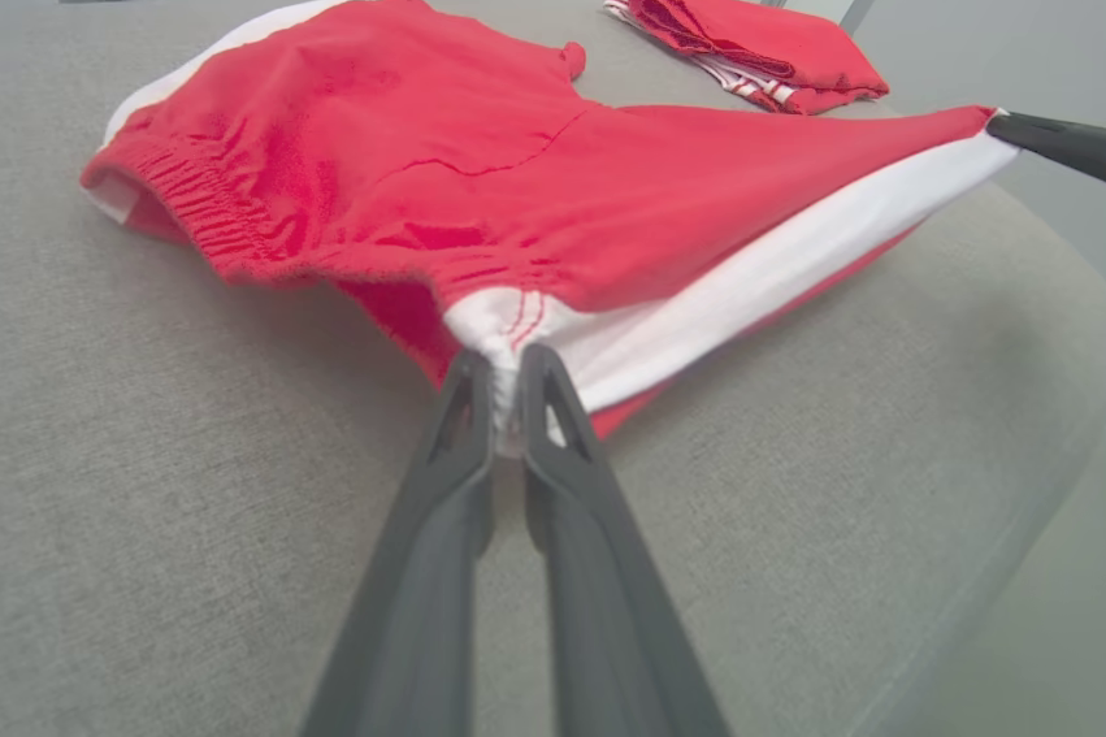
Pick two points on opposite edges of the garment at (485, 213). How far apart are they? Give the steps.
Physical span: about 24.2 cm
Endpoints: (106, 136), (830, 284)
Span in the image = sqrt((830 - 106)^2 + (284 - 136)^2) = 739 px
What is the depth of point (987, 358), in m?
0.341
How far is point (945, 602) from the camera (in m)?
0.232
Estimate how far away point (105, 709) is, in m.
0.139
